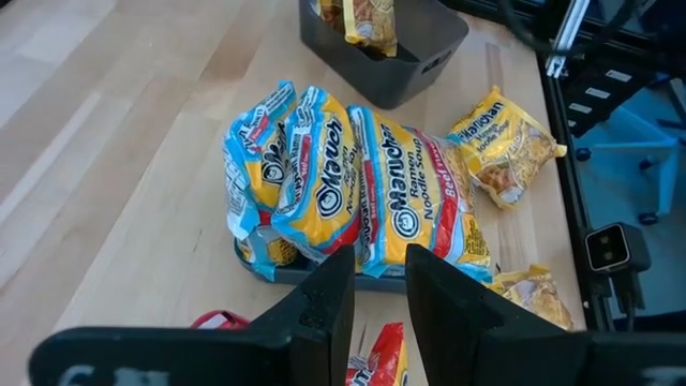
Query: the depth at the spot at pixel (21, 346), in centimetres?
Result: 25.4 cm
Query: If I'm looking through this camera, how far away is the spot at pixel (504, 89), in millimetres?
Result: 521 mm
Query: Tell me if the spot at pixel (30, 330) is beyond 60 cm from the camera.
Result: No
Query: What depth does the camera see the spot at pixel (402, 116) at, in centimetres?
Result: 44.9 cm
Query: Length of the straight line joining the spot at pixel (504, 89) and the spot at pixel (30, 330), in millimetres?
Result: 605 mm
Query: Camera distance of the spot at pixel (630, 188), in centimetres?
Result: 170.5 cm
